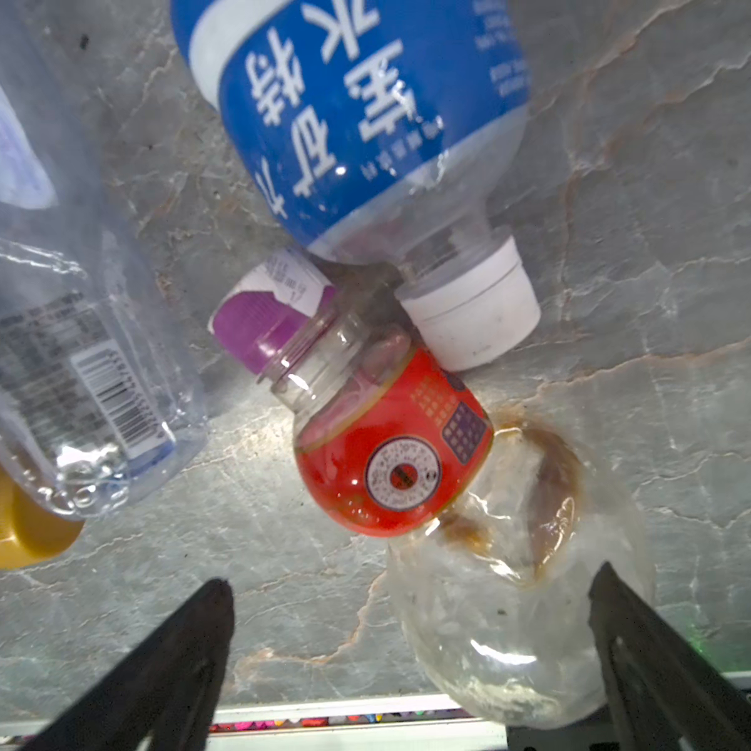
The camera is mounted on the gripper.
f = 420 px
Operator: If I tell a helper to swap the red-labelled bottle near (x=390, y=455) with the purple-capped small bottle near (x=260, y=318), in which direction would they carry the purple-capped small bottle near (x=260, y=318) across the image, left or right?
[1] right [2] left
Robot: 1
Operator: To guide a person at the camera from the red-labelled bottle near (x=390, y=455) to the purple-capped small bottle near (x=260, y=318), do I say go right or left?
[1] left [2] right
Robot: 1
Operator: If the photo were read like a map with north at the top, which of the red-labelled bottle near (x=390, y=455) or the purple-capped small bottle near (x=260, y=318) would be further north?
[1] the red-labelled bottle [2] the purple-capped small bottle
Robot: 2
Operator: Rejecting the object shown higher in the frame, which of the red-labelled bottle near (x=390, y=455) or the purple-capped small bottle near (x=260, y=318) would be chosen?
[1] the purple-capped small bottle [2] the red-labelled bottle
Robot: 2
